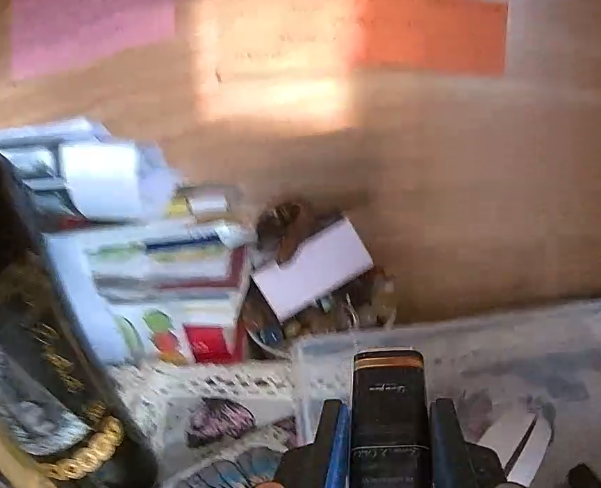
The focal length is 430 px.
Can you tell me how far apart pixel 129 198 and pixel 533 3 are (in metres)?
0.300

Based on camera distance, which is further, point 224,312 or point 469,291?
point 469,291

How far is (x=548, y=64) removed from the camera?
0.891 ft

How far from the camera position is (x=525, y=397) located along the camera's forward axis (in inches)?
9.71

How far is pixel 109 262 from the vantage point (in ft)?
0.695

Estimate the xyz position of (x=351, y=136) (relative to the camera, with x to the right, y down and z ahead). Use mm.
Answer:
(35, -79, 306)

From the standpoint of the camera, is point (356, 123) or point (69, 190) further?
point (356, 123)

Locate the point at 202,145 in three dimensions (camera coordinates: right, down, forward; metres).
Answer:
(-0.074, -0.074, 0.307)

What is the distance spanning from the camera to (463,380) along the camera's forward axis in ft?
0.889

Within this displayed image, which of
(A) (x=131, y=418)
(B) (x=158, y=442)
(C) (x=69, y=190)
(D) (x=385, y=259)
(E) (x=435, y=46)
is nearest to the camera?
(C) (x=69, y=190)

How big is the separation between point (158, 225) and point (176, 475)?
0.145 meters

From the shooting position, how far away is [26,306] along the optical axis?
157 millimetres

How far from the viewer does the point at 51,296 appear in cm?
17.5

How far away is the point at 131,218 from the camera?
0.228 m

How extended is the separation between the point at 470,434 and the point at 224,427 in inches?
6.09

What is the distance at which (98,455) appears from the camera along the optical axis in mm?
189

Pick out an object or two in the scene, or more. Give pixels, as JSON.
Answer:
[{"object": "dark wine bottle", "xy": [9, 309]}, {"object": "clear plastic tray", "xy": [599, 343]}]

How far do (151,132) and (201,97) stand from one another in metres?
0.046
